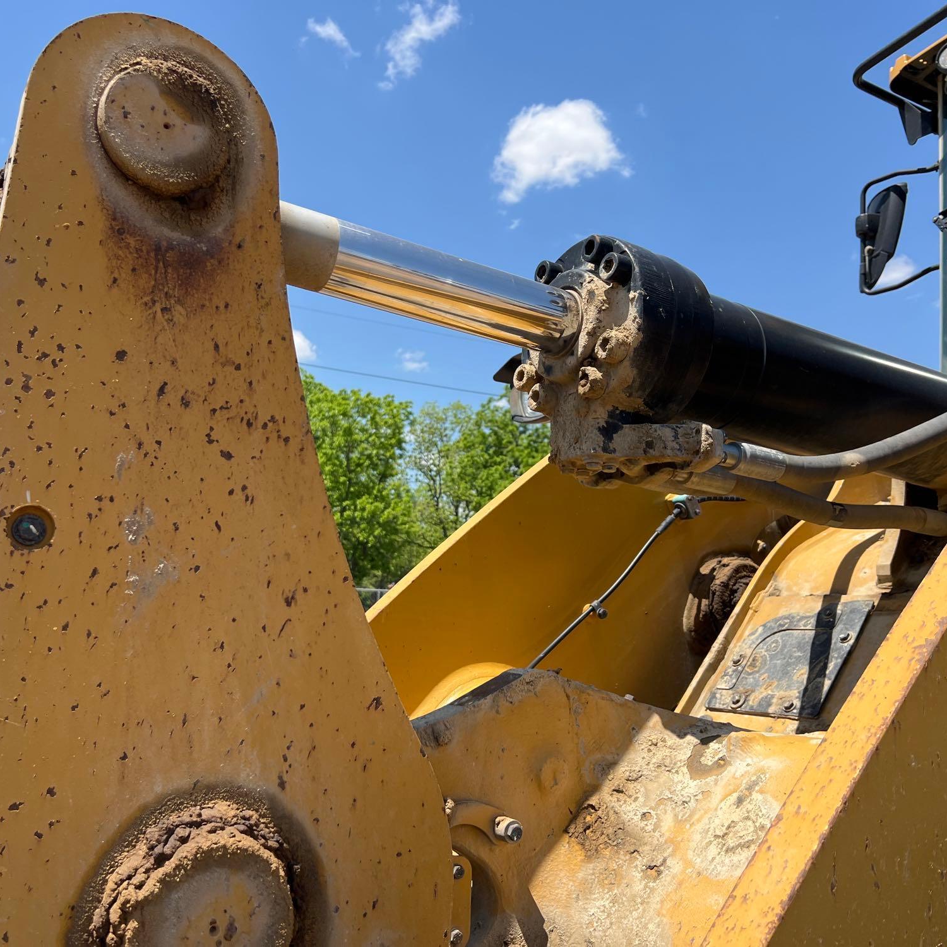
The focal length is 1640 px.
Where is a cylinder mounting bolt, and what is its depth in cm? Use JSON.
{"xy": [162, 127], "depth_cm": 194.4}
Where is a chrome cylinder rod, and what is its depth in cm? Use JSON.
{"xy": [421, 281], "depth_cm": 233.1}
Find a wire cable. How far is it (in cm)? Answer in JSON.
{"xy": [613, 587], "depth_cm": 345.2}
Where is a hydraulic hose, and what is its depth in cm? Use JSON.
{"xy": [891, 444], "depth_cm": 259.9}
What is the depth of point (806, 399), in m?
2.688
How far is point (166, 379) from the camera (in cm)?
192.9
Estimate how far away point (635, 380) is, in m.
2.477
